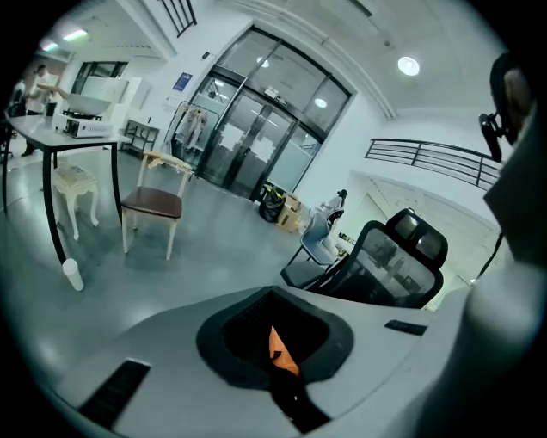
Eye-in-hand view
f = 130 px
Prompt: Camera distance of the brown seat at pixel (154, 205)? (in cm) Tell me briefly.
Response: Roughly 64 cm.

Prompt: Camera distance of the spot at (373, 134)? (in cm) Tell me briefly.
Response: Roughly 299 cm.

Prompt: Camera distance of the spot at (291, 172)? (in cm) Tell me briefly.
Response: Roughly 340 cm.

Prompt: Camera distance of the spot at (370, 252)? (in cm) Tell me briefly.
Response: Roughly 56 cm.

